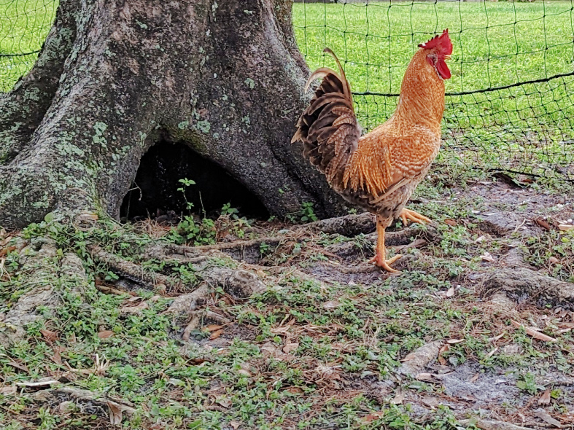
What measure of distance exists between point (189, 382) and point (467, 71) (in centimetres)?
884

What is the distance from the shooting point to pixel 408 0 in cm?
1966

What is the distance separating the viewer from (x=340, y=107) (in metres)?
4.66

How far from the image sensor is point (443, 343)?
3.65 meters

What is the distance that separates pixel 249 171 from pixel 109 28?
1.43 metres

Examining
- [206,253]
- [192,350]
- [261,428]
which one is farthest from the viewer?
[206,253]

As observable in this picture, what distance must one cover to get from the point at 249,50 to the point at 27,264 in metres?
2.27

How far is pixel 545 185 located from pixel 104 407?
183 inches

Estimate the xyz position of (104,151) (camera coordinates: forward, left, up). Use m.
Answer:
(4.81, 1.25, 0.44)

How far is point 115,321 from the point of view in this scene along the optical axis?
145 inches

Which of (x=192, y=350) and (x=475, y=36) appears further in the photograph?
(x=475, y=36)

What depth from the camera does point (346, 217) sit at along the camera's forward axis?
17.4 feet

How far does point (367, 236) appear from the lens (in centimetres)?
506

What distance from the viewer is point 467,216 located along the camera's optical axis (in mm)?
5484

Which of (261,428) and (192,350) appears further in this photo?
(192,350)

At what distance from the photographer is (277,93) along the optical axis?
528cm

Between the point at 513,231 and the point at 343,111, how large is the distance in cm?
162

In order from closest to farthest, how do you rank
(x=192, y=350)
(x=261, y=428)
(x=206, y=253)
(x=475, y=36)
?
(x=261, y=428) → (x=192, y=350) → (x=206, y=253) → (x=475, y=36)

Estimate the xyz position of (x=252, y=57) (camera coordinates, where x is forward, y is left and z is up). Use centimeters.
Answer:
(522, 26, 118)

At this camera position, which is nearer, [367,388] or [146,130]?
[367,388]

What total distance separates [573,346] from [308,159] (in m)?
2.36

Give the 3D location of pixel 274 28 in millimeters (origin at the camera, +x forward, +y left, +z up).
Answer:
(5332, 95, 1428)

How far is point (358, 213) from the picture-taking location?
5514 millimetres
